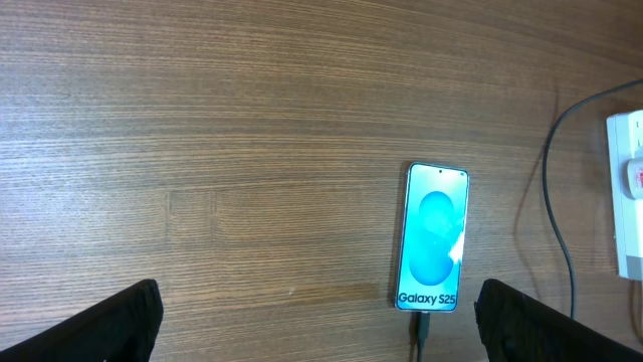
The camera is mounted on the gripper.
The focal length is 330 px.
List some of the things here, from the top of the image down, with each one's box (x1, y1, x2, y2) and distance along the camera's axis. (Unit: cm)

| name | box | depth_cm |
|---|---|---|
| blue screen smartphone | [395, 163, 469, 312] | 32.8 |
| black cable | [416, 312, 430, 362] | 32.7 |

